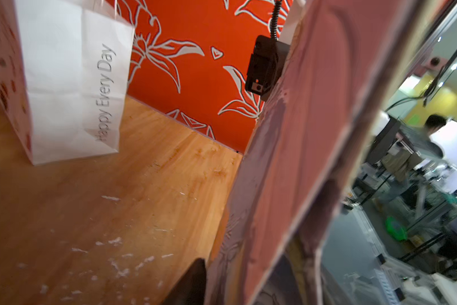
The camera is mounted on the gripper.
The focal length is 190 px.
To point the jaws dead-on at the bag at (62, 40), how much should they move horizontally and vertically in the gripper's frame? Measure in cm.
Move 29.5 cm to the left and 11.0 cm up.
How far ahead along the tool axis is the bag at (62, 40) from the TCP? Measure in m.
Around 0.271 m forward.
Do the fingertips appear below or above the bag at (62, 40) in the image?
In the image, the fingertips are below the bag at (62, 40).
